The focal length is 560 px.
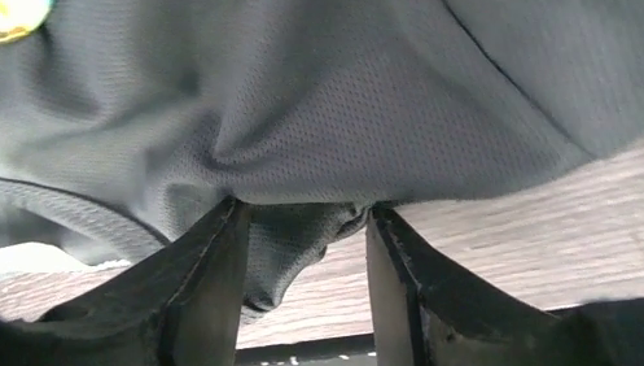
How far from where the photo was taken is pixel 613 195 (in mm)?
130

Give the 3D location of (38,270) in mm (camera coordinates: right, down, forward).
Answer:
(-106, 32, 208)

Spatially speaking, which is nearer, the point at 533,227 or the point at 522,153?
the point at 522,153

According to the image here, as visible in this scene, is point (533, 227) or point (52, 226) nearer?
point (533, 227)

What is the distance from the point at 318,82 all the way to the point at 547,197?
0.06m

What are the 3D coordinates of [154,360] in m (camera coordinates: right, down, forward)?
(-0.019, 0.020, 0.065)

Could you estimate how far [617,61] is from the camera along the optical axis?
0.10 meters

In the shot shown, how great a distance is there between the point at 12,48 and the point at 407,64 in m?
0.09

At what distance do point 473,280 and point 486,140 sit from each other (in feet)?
0.13

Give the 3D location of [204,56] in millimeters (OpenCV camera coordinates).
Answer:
(-27, -29, 125)

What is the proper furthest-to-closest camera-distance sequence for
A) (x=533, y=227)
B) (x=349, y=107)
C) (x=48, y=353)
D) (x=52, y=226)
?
(x=52, y=226)
(x=533, y=227)
(x=349, y=107)
(x=48, y=353)

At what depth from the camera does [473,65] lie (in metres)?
0.11

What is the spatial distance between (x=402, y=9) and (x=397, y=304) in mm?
56

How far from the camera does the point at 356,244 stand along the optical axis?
0.16 metres

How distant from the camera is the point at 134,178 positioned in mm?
153

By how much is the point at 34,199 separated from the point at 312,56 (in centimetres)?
10.3

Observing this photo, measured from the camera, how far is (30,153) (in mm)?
152

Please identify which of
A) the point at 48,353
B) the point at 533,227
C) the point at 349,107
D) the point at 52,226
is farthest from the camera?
the point at 52,226

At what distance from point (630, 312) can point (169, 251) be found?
0.277 ft

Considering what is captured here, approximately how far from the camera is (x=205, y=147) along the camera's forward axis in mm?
138

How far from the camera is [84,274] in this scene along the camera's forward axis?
209mm

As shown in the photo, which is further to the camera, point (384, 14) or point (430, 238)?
point (430, 238)

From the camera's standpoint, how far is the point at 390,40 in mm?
113
